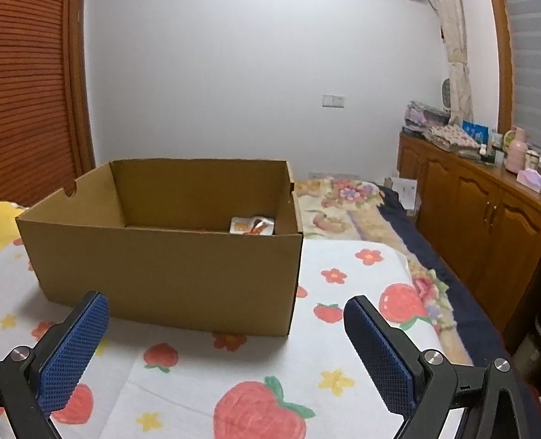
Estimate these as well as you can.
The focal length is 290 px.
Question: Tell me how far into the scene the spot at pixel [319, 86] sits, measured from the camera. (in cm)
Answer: 186.5 centimetres.

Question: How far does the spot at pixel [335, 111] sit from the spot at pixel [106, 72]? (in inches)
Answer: ~69.7 inches

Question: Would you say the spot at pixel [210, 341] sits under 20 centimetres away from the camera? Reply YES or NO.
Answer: NO

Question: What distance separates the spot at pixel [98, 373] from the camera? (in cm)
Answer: Roughly 19.9 centimetres.

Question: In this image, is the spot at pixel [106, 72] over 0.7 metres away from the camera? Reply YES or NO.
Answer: YES

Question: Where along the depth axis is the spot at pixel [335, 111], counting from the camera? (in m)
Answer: Roughly 1.953 metres from the viewpoint.

